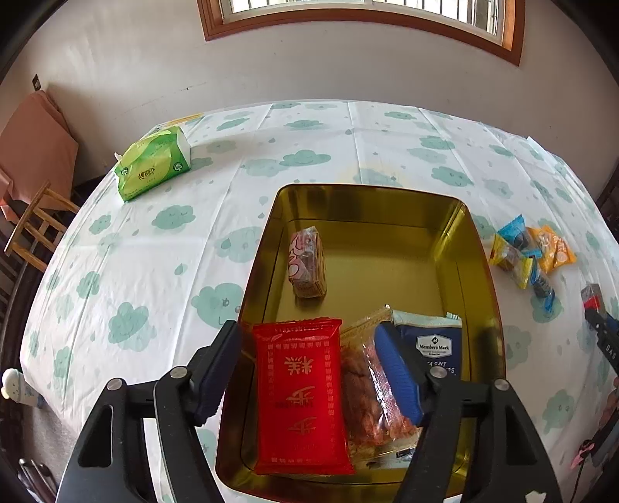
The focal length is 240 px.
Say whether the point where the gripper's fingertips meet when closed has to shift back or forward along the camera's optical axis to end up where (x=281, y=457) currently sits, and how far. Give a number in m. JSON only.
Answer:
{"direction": "back", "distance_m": 0.024}

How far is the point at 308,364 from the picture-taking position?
0.138 meters

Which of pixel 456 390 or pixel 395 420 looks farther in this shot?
pixel 395 420

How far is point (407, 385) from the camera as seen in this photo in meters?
0.072

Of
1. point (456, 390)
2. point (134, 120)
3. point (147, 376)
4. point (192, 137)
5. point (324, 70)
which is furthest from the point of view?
point (134, 120)

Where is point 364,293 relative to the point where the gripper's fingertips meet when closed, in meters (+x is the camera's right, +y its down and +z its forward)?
(0.048, -0.009, 0.068)

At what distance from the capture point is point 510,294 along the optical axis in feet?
0.589

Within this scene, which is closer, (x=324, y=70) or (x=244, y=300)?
(x=244, y=300)

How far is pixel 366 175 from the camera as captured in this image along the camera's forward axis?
0.282 meters

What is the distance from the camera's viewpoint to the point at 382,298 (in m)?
0.194

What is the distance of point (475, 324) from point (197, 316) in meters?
0.241

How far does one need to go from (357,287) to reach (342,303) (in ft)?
0.065

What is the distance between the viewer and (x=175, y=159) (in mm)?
301

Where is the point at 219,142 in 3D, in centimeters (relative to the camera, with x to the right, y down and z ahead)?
(-16.0, -21.9, 37.0)

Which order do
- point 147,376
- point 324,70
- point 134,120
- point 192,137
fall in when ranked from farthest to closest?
point 134,120 > point 324,70 > point 192,137 > point 147,376

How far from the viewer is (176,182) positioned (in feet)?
1.035

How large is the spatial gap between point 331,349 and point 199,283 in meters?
0.146

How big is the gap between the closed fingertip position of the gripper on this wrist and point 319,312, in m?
0.063

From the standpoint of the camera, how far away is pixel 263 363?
0.459 ft

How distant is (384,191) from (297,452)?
0.209m

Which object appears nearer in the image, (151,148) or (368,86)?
(151,148)

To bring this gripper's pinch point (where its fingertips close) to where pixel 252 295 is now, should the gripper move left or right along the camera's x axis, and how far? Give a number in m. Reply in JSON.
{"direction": "left", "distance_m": 0.037}

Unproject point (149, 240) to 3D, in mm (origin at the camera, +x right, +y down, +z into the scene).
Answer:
(-202, -30, 255)

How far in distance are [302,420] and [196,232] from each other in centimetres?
22.2

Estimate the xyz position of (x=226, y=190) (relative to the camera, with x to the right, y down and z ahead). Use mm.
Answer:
(-106, -95, 288)

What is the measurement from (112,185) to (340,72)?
101.8 centimetres

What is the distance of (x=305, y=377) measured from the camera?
133 mm
